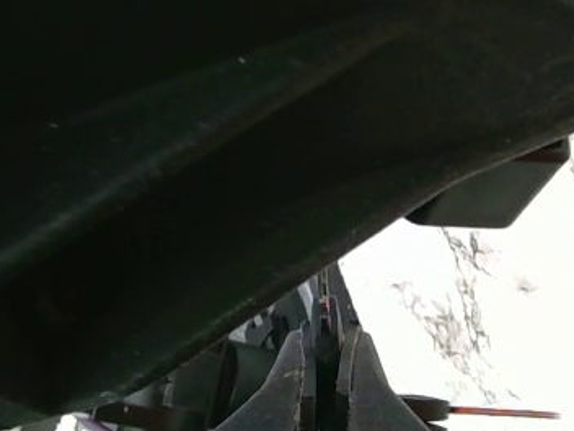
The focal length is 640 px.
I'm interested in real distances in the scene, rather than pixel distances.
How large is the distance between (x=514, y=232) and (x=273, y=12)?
312 millimetres

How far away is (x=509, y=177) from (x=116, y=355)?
2.14 inches

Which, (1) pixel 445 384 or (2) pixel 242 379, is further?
(2) pixel 242 379

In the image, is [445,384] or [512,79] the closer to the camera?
[512,79]

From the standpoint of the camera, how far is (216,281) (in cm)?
7.2

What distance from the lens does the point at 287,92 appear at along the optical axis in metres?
0.055

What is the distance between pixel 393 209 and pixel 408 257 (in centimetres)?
34.4

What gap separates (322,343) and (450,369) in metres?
0.236

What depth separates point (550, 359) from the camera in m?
0.290

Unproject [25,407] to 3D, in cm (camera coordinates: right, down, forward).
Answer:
(-2.5, 1.9, 6.4)

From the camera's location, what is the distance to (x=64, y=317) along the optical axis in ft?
0.233

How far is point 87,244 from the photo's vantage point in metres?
0.069

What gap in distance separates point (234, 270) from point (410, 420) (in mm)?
36

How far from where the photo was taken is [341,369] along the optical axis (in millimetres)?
114

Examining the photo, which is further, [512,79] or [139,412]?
[139,412]

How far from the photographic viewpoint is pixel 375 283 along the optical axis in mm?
429

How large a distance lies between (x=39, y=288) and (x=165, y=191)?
0.054 ft

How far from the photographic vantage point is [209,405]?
39.5 cm

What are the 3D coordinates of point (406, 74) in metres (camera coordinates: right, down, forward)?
(0.011, -0.013, 0.059)

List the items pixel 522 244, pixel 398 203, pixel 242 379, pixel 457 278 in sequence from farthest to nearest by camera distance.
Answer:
pixel 242 379 > pixel 457 278 > pixel 522 244 > pixel 398 203

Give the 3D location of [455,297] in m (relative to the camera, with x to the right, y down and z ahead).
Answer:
(0.097, 0.047, 0.358)

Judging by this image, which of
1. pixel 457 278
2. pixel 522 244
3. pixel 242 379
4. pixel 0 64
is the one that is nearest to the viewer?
pixel 0 64

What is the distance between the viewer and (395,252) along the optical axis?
16.59 inches
